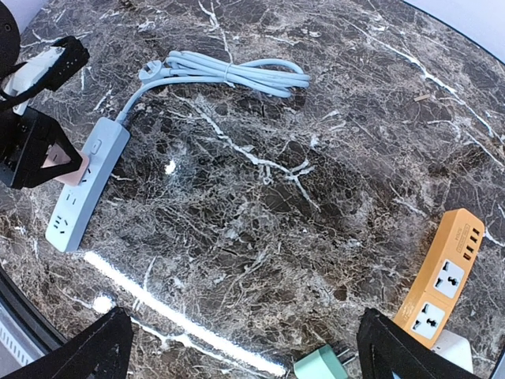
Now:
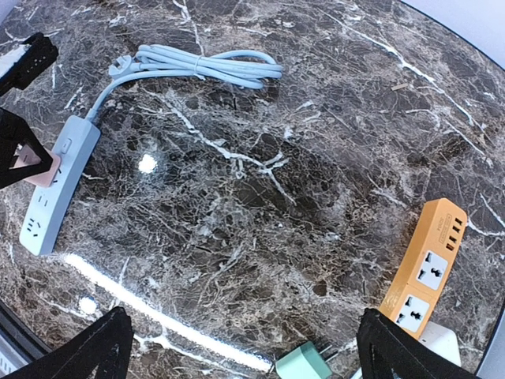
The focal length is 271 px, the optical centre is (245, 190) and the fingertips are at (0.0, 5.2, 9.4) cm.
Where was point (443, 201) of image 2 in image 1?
[461, 211]
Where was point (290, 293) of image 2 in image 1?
[312, 297]
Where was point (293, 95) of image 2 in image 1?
[320, 105]
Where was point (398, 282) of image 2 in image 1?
[416, 289]
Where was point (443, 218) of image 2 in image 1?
[461, 228]
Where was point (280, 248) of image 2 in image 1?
[304, 253]
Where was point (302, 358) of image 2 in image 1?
[320, 361]
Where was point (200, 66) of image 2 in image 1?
[229, 74]
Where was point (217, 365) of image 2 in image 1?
[236, 365]
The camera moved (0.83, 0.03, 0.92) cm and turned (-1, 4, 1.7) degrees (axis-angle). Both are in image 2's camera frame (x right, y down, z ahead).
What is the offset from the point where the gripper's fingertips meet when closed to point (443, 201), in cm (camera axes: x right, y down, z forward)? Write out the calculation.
In image 1: (461, 211)
Lens distortion: too large to triangulate
Depth by eye ≈ 23.9 cm
Right of the camera ≈ 21.5 cm
Down from the camera ≈ 1.3 cm
From the fingertips = (right, down, depth) − fingertips = (21.5, 1.3, 23.9) − (0.0, 5.2, 9.4) = (21.5, -3.9, 14.5) cm
If I closed now, would that point be between the fingertips? no
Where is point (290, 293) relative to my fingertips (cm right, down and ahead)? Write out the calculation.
In image 1: (312, 297)
Lens distortion: small
Corrected for the turn = (312, 297) rotated by (1, -4, -1.7) degrees = (295, 288)
Parallax in x = 295 − 290 = 5 px, too small to triangulate
Depth by eye ≈ 26.0 cm
Right of the camera ≈ 4.7 cm
Down from the camera ≈ 10.5 cm
From the fingertips = (right, down, depth) − fingertips = (4.7, 10.5, 26.0) − (0.0, 5.2, 9.4) = (4.7, 5.3, 16.6) cm
If I closed now, would that point be between the fingertips? no
